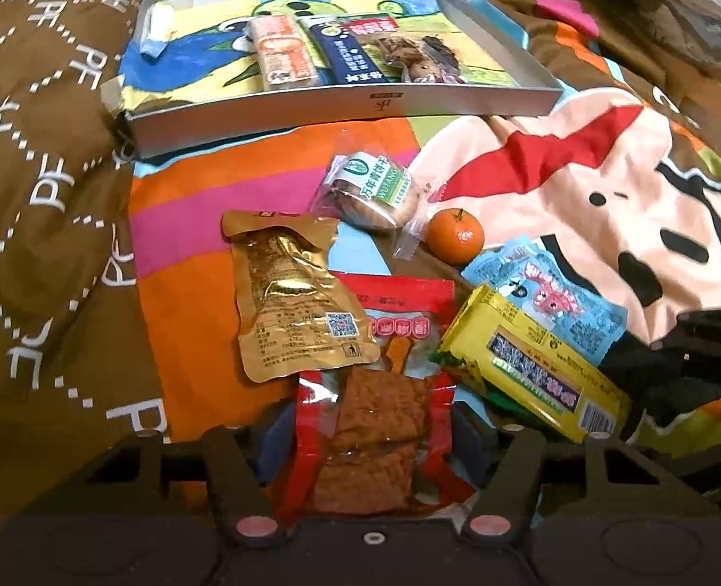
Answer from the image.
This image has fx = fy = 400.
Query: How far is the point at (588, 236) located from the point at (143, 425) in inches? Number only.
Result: 11.7
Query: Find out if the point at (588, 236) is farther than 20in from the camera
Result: Nope
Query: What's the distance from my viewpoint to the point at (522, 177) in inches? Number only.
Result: 11.5
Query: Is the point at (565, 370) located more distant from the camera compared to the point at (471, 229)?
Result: Nope
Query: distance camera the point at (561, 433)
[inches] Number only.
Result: 5.9
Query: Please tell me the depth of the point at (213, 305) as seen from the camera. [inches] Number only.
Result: 7.1
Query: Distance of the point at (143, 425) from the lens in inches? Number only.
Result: 5.0
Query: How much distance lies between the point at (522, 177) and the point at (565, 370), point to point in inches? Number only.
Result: 7.2
